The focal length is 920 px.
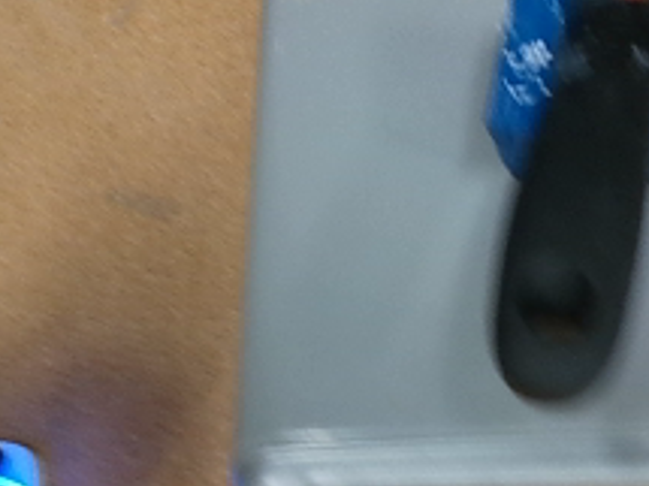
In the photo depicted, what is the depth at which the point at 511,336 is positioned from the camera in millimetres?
153

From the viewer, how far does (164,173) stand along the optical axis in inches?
23.11

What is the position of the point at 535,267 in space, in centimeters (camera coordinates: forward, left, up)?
(15.6, -3.6, -0.4)

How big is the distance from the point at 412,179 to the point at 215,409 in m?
0.290

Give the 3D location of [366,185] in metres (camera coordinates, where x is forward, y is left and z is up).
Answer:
(0.249, -0.011, 0.015)

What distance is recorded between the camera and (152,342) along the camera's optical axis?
0.532 metres

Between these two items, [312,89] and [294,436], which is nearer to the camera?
[294,436]

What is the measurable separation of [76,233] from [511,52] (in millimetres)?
427

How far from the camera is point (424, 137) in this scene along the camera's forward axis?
0.251 m

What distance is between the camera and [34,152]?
0.621 m

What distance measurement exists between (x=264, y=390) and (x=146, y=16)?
0.478 m

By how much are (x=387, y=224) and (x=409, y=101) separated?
0.128 feet

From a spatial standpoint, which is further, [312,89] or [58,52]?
[58,52]

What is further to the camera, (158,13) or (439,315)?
(158,13)

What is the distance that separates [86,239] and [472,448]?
0.413m

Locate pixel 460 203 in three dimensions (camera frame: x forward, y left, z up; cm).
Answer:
(23.9, -3.5, 1.0)

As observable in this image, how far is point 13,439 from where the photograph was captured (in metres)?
0.526

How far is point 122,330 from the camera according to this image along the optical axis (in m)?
0.541

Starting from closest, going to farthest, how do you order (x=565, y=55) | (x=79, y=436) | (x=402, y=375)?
1. (x=565, y=55)
2. (x=402, y=375)
3. (x=79, y=436)

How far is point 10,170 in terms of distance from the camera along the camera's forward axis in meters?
0.619

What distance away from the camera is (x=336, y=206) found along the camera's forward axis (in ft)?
0.817

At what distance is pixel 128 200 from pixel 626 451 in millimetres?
434

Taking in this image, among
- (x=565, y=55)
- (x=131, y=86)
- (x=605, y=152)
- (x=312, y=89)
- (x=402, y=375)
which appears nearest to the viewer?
(x=605, y=152)
